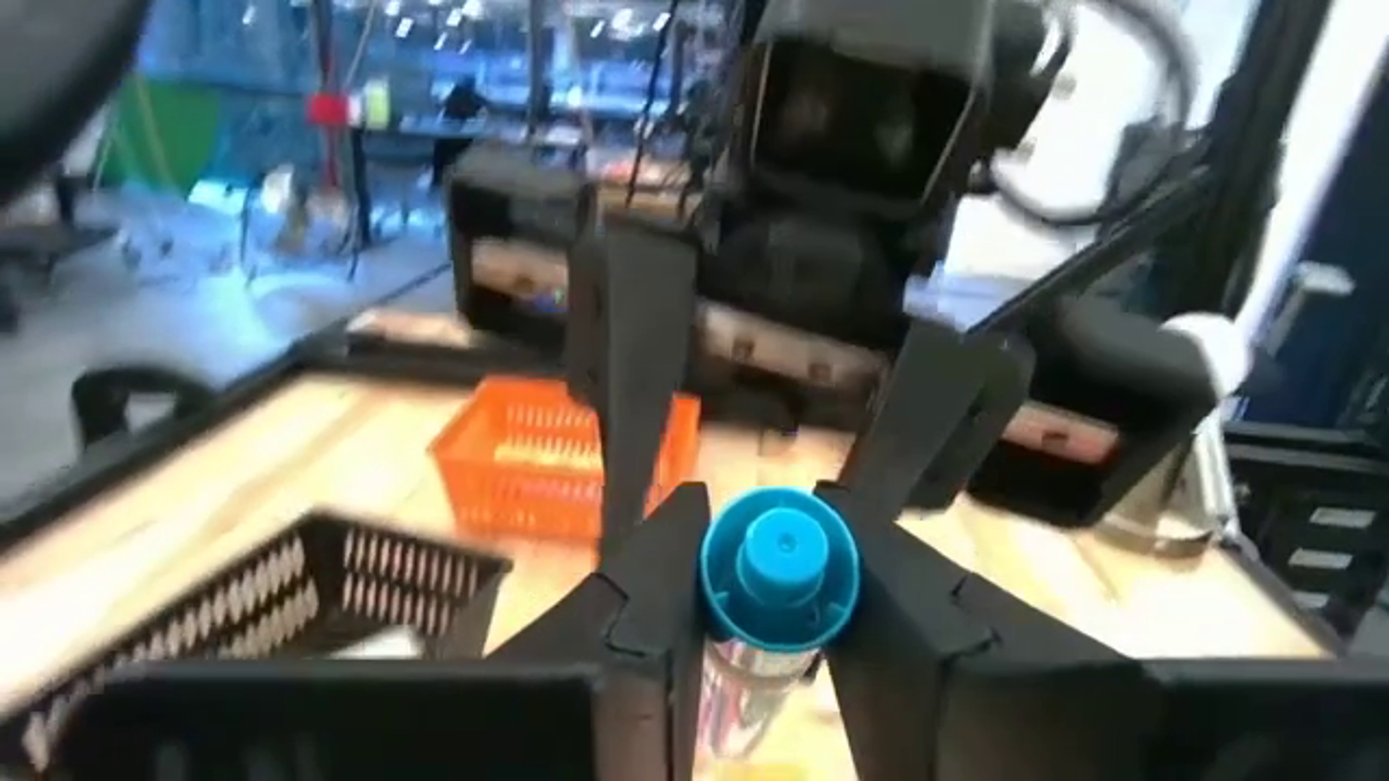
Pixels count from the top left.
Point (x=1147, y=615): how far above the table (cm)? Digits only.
0.0
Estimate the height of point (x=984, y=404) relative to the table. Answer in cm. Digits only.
20.3
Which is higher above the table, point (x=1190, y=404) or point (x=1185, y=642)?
point (x=1190, y=404)
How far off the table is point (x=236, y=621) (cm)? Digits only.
3.4
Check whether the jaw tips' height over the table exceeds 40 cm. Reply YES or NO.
NO.
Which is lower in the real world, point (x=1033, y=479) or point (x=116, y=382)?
point (x=116, y=382)
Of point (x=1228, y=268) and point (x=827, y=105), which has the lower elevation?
point (x=1228, y=268)
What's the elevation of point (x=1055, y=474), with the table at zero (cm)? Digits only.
17.6
